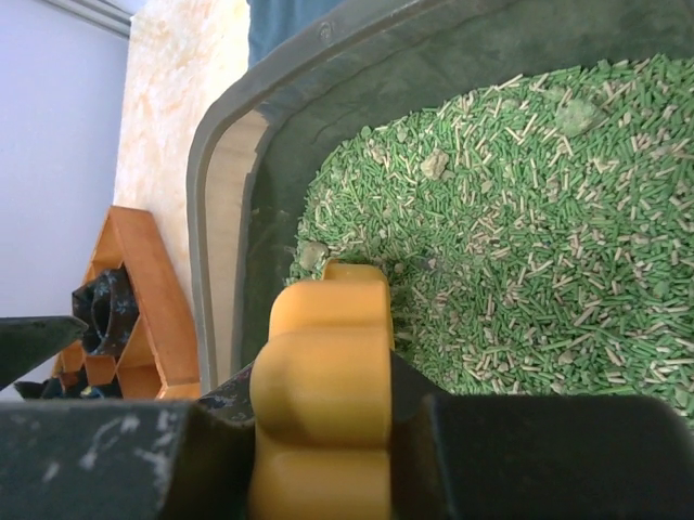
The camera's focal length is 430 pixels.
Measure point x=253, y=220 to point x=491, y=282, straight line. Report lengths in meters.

0.143 m

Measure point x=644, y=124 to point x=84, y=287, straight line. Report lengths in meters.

0.507 m

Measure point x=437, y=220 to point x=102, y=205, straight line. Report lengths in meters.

0.653 m

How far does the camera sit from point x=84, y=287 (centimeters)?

46.0 cm

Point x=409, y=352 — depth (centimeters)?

22.4 cm

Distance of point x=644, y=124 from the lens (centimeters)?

15.4 cm

